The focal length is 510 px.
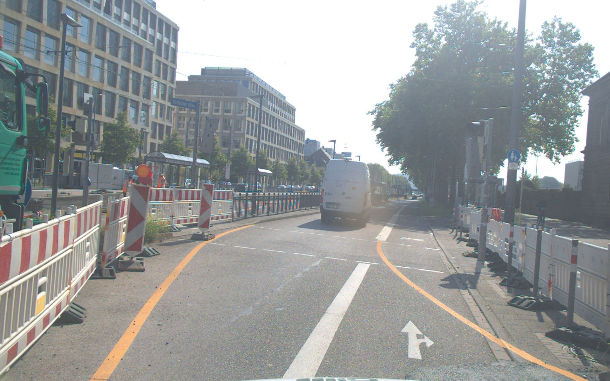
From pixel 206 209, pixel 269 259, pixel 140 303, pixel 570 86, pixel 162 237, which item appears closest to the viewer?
pixel 140 303

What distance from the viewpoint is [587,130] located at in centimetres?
3898

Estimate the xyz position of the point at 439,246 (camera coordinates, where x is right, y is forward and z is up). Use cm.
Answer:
(406, 1608, -176)

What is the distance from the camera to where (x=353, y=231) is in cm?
1853

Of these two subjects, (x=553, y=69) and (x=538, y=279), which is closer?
(x=538, y=279)

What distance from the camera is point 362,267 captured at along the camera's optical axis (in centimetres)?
1003

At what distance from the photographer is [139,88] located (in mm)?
71676

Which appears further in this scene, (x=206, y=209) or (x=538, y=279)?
(x=206, y=209)

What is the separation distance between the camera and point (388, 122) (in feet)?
141

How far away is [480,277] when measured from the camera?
993 cm

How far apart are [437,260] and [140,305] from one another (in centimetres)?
813

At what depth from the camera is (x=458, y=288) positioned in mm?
8857

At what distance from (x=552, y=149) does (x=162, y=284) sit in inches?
1886

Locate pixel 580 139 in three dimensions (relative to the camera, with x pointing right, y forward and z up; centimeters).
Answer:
(2447, 4636, 415)

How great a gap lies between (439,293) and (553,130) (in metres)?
41.3

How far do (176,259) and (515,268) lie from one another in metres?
7.21

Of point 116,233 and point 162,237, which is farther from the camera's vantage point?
point 162,237

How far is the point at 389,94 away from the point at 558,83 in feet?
56.1

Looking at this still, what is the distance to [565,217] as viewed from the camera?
42.2 meters

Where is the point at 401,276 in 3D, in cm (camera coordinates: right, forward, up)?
(166, 936, -154)

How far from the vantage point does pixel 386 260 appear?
11310 millimetres

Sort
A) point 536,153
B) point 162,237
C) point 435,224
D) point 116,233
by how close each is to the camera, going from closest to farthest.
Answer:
point 116,233
point 162,237
point 435,224
point 536,153

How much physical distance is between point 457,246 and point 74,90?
54013 mm
